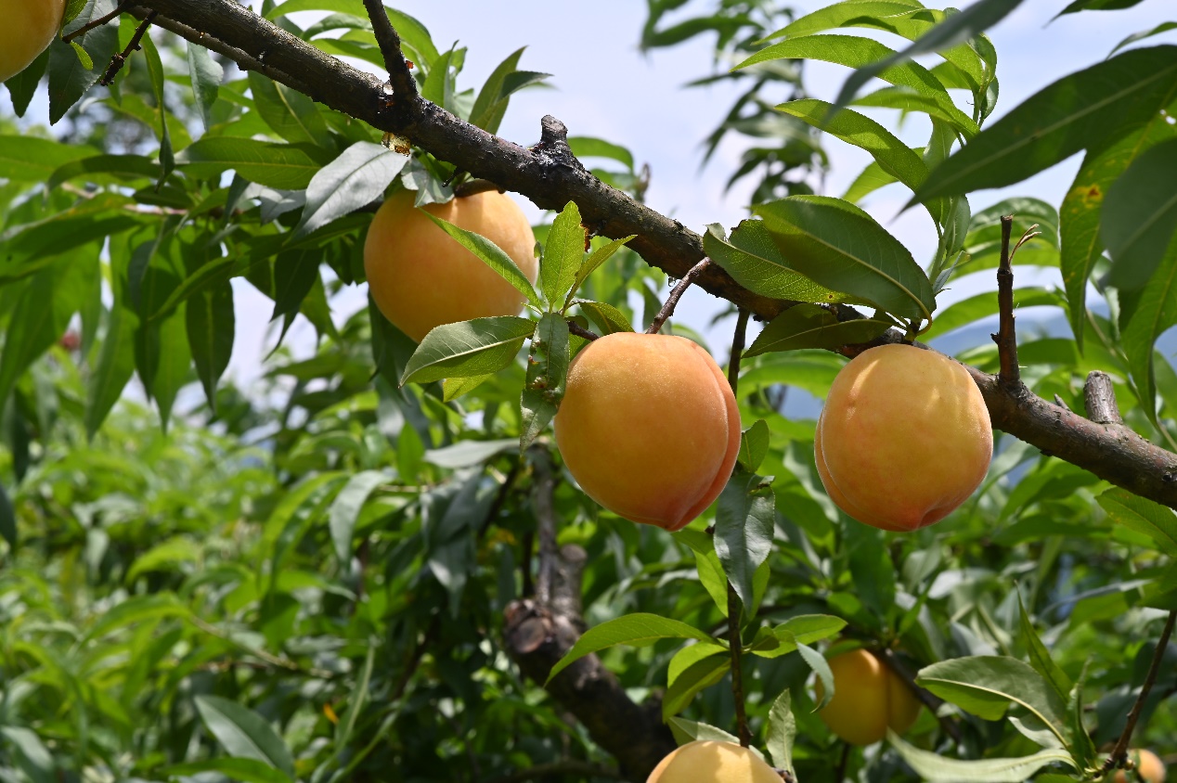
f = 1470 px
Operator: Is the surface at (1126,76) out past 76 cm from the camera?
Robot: no
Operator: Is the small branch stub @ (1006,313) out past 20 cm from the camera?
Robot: yes
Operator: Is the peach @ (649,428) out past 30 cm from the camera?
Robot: yes
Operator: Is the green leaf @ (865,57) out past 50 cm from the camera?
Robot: yes
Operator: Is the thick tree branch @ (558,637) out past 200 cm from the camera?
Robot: no
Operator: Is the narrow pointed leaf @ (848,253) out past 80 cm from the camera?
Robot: no
